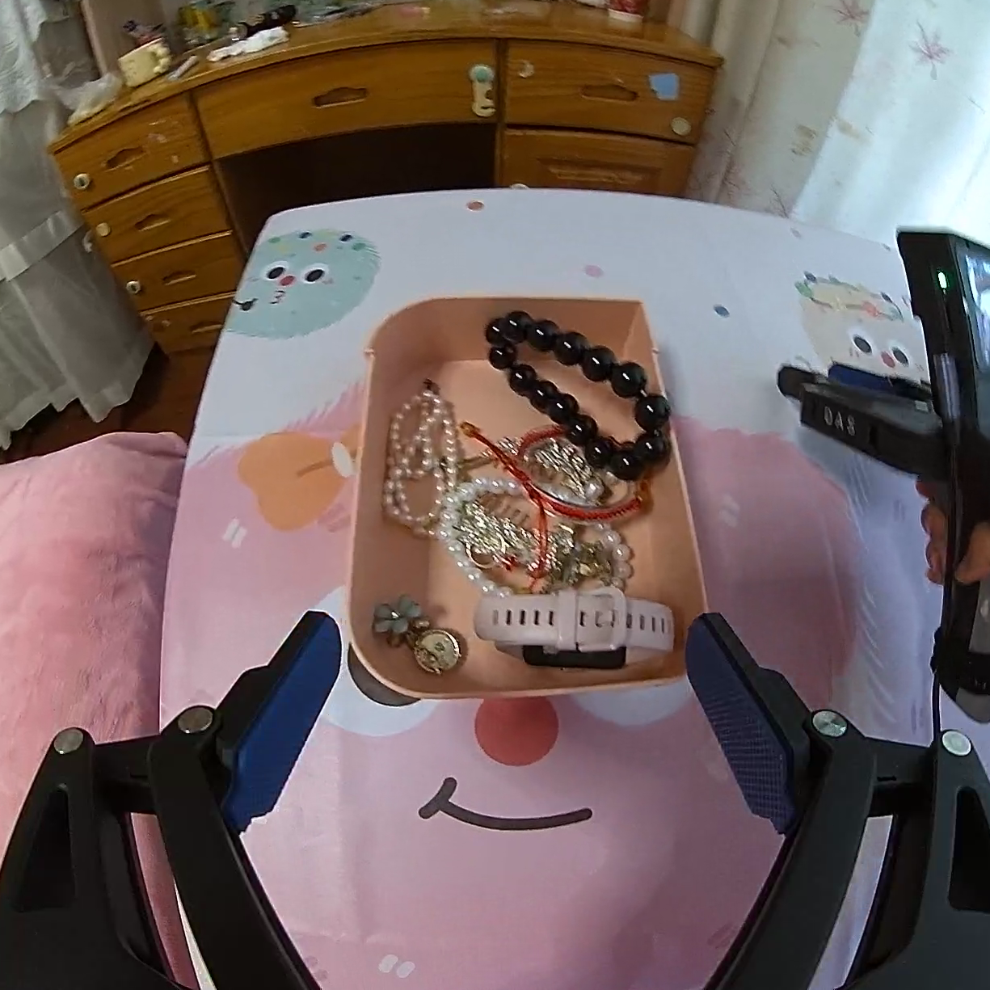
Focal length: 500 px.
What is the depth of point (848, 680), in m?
0.193
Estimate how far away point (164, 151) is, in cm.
54.4
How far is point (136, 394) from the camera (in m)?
0.996
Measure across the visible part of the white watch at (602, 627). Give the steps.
True span ≈ 6.8 cm
Opposite edges: (474, 627), (673, 627)
Apparent span = 673 - 474 = 199 px
